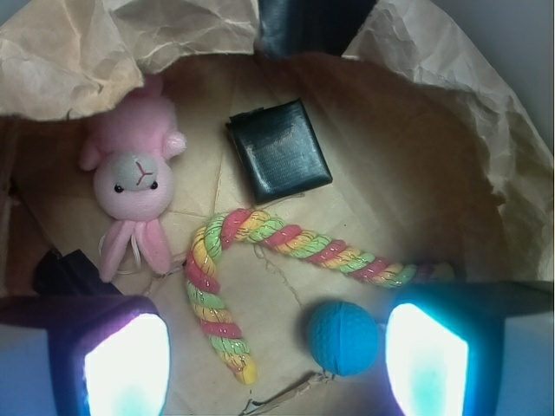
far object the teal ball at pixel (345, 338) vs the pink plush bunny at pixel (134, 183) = the teal ball
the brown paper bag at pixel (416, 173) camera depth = 0.159 meters
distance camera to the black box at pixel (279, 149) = 0.151 meters
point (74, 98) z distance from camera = 0.062 meters
